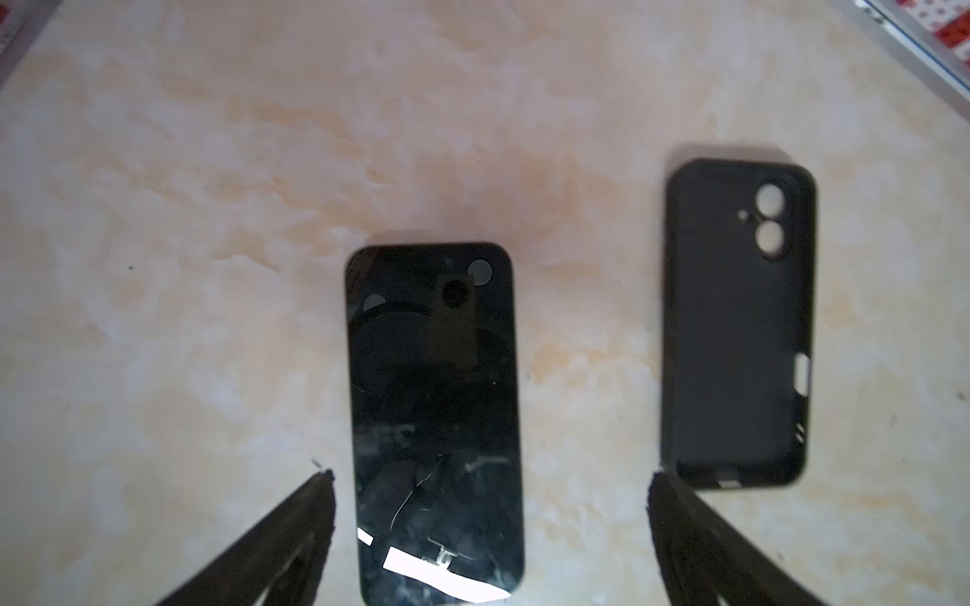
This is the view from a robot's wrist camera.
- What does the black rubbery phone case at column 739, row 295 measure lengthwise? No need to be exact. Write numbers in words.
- Six inches
